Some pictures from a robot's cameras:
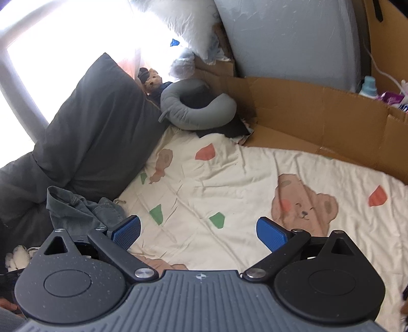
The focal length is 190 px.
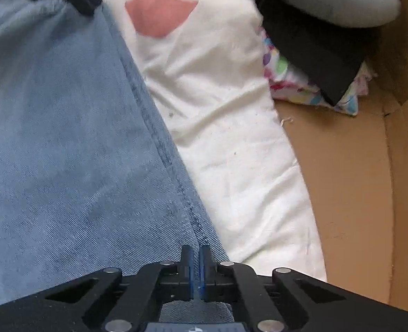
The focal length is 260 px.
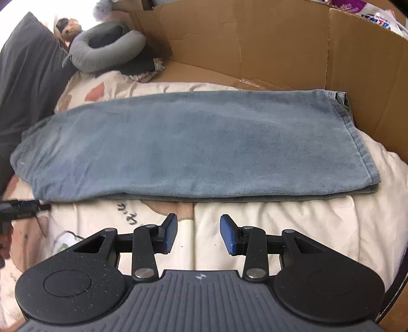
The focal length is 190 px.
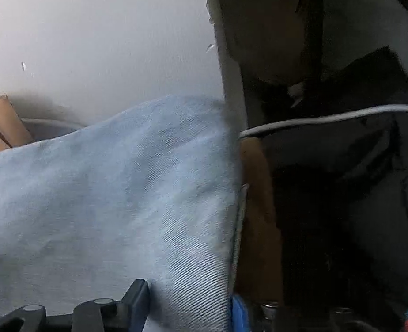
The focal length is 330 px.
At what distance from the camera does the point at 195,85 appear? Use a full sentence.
From where the picture was taken, the point at 195,85 is about 11.6 inches away.
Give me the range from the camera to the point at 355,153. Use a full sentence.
Looking through the camera, the point at 355,153 is about 11.3 inches away.
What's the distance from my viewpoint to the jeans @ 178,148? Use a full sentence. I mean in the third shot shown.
The z-distance from the camera to the jeans @ 178,148 is 12.3 inches.
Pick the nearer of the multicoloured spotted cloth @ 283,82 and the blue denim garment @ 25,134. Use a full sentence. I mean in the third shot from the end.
Of the blue denim garment @ 25,134 and the multicoloured spotted cloth @ 283,82, the one nearer the lens is the blue denim garment.
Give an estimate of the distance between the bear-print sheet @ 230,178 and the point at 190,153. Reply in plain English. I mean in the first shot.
Straight-line distance, the bear-print sheet @ 230,178 to the point at 190,153: 6.6 inches.
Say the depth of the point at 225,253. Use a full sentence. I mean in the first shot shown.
The scene depth at the point at 225,253 is 16.5 inches.
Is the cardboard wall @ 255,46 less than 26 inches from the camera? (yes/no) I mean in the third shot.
Yes.
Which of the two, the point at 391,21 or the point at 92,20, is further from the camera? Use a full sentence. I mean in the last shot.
Of the point at 391,21 and the point at 92,20, the more remote from the camera is the point at 391,21.
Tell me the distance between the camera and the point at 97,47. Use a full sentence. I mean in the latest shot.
The depth of the point at 97,47 is 10.5 inches.
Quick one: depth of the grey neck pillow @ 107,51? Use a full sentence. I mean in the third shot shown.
Looking through the camera, the grey neck pillow @ 107,51 is about 17.4 inches away.
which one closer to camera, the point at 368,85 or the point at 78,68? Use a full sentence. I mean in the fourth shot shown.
Depth-wise, of the point at 368,85 and the point at 78,68, the nearer is the point at 78,68.
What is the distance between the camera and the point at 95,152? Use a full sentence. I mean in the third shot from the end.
The point at 95,152 has a depth from the camera of 6.9 inches.
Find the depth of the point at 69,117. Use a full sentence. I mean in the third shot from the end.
From the lens, the point at 69,117 is about 7.3 inches away.
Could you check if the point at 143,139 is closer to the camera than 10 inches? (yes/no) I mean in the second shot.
Yes.
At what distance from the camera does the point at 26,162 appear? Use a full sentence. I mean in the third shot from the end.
The range from the camera to the point at 26,162 is 6.7 inches.
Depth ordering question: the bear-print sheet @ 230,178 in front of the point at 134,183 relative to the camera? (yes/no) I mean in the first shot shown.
Yes.
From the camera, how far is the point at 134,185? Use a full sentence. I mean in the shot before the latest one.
The point at 134,185 appears at a camera distance of 11.5 inches.
